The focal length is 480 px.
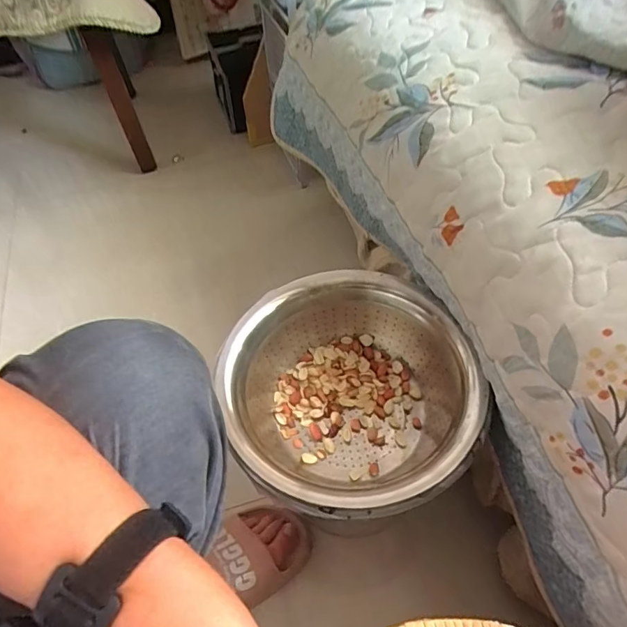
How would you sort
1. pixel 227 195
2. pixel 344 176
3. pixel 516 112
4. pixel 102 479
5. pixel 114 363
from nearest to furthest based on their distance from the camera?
pixel 102 479
pixel 114 363
pixel 516 112
pixel 344 176
pixel 227 195

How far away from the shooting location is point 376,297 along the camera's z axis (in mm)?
553

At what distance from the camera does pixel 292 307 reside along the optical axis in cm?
55.7

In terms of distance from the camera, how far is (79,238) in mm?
1116

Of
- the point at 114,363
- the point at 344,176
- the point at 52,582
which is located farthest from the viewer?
the point at 344,176

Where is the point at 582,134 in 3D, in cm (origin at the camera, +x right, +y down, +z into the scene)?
(21.7, -14.4, 39.5)

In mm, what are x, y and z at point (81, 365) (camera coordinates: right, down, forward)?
(-145, 32, 300)

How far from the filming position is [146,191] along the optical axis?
3.933 feet

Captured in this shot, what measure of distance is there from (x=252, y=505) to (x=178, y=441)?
1.238ft

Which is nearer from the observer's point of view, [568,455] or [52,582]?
[52,582]

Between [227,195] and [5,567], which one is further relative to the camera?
[227,195]

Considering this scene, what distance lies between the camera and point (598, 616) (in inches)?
13.65

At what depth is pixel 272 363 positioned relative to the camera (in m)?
0.566

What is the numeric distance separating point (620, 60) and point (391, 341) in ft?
1.121

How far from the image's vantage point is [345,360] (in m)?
0.575

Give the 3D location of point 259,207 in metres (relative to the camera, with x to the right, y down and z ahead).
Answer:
(-0.123, -0.241, 1.107)

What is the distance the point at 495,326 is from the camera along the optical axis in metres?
0.397

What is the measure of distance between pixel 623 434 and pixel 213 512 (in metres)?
0.301

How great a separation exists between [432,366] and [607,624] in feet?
0.888

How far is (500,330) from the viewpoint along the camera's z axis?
0.390 metres

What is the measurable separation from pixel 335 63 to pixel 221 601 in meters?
0.586

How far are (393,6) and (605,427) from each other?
53.6 cm

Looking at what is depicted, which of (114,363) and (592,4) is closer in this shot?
(114,363)
